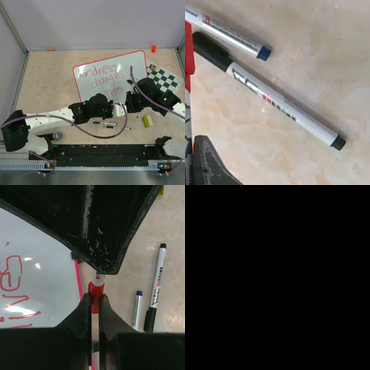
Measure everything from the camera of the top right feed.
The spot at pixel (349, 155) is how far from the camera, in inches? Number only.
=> 12.2
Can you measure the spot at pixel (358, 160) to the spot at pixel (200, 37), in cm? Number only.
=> 14.7
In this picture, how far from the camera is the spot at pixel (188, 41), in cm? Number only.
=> 16.4
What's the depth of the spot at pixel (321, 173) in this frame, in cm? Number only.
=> 31.9
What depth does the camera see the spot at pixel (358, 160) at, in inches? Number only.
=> 12.1
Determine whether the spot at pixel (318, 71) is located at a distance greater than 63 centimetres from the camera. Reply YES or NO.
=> NO
